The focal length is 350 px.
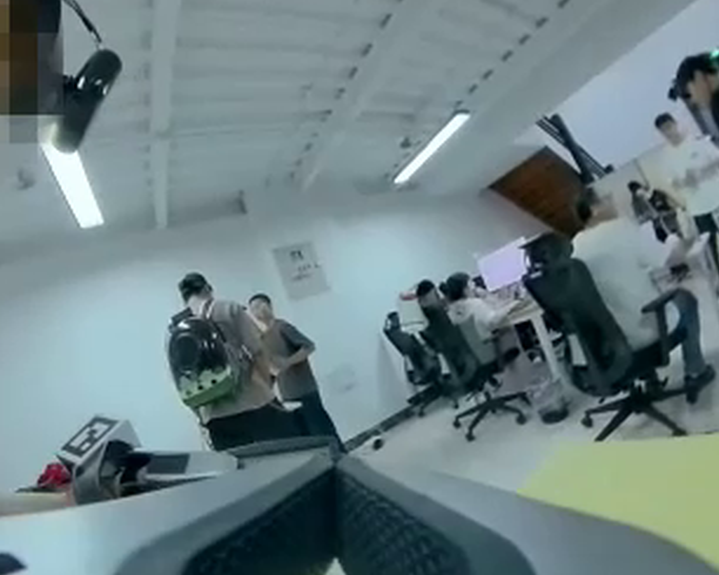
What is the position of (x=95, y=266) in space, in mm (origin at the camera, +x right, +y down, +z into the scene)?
(-2448, -201, 2789)

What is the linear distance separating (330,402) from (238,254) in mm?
1749

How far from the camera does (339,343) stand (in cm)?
360.7

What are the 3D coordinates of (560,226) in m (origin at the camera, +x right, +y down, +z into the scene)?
(3.538, -1.066, 5.816)

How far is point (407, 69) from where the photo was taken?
2.71 meters

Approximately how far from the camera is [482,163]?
4.43 m

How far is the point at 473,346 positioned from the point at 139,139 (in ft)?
9.28

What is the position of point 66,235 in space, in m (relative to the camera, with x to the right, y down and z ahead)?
(-2.773, -0.501, 2.731)

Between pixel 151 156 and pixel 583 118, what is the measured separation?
6505mm

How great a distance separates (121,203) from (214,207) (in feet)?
3.18

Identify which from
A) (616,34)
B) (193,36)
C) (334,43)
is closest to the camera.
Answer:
(193,36)

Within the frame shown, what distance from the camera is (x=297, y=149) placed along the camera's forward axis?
3297 millimetres

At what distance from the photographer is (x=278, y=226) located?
12.152ft

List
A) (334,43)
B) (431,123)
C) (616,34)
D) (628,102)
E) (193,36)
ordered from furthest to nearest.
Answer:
1. (628,102)
2. (431,123)
3. (616,34)
4. (334,43)
5. (193,36)

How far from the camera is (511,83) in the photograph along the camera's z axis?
3.07m

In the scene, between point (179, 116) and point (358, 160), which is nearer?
point (179, 116)

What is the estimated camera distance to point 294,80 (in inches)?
93.29

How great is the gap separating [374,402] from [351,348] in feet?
2.02

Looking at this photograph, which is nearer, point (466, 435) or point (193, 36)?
point (193, 36)

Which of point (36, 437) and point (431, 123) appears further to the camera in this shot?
point (431, 123)

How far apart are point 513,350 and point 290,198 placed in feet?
9.09

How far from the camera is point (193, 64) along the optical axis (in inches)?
72.17

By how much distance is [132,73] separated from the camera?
166.2cm
